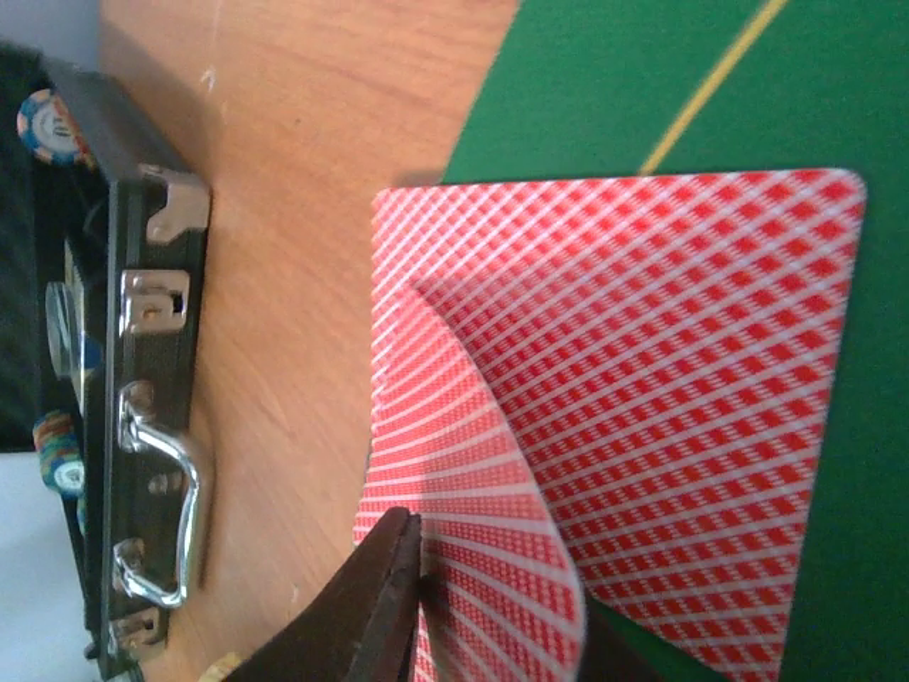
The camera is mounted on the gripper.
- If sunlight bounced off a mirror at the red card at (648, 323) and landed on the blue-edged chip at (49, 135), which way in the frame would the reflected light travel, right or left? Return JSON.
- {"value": "left"}
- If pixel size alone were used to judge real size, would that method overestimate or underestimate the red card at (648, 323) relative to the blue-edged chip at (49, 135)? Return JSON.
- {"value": "overestimate"}
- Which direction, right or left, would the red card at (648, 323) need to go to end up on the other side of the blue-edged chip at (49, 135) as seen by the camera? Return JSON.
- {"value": "left"}
